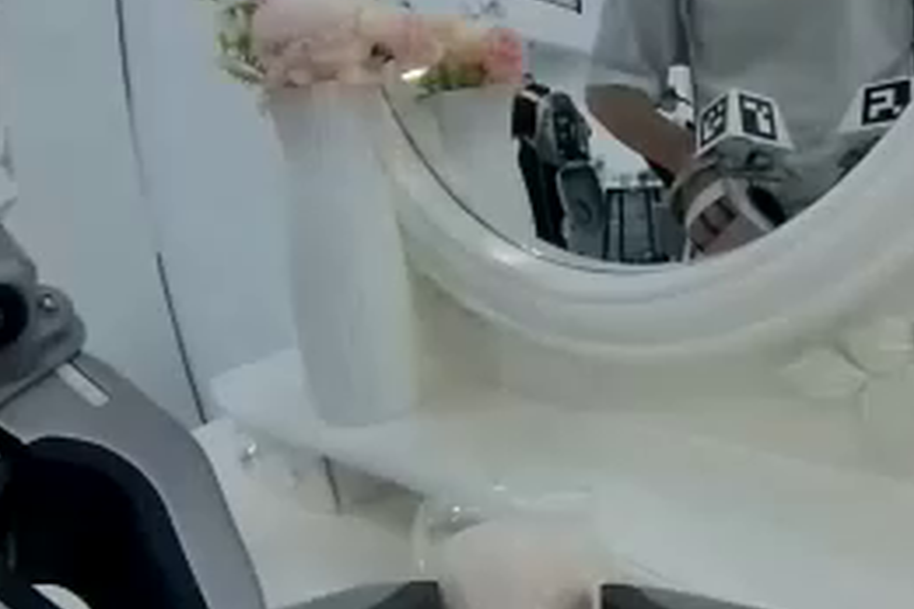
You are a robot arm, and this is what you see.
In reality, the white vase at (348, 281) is 77 mm wide.
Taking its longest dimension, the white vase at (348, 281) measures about 232 mm.
